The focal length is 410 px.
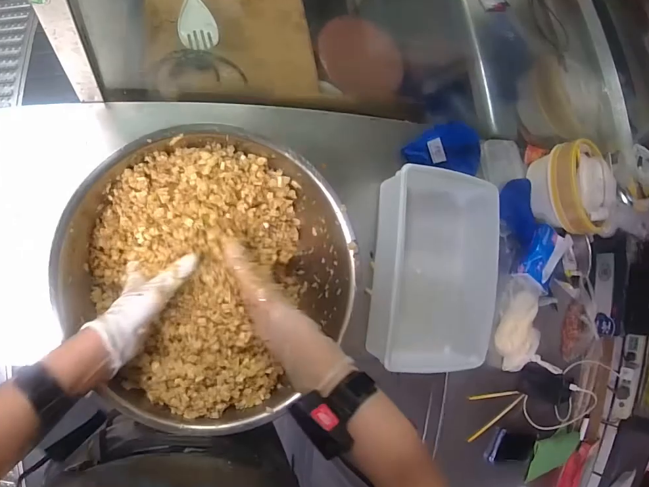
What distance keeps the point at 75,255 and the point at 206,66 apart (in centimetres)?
56.0

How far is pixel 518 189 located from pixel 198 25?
0.766 metres

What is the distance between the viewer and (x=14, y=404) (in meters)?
0.252

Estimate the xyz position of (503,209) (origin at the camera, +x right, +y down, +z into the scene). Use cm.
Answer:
(36.7, -6.4, 75.5)

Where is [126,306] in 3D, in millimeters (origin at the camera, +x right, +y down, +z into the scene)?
(-198, 66, 371)

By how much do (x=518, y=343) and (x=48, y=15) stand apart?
2.896ft

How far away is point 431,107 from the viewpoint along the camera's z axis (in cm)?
103.0

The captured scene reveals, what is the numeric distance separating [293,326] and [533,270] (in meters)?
0.537

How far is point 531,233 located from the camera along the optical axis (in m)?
0.759

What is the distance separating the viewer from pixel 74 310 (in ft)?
1.300

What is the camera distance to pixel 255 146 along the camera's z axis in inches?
19.04

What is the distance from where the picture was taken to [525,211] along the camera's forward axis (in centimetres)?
76.7

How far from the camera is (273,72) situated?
2.769ft

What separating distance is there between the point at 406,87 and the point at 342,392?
86.0 cm

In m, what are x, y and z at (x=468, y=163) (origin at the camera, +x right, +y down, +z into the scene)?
(0.269, -0.139, 0.696)

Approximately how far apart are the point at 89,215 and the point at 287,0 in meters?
0.754

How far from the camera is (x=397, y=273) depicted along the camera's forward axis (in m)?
0.573

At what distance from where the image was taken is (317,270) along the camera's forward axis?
555mm
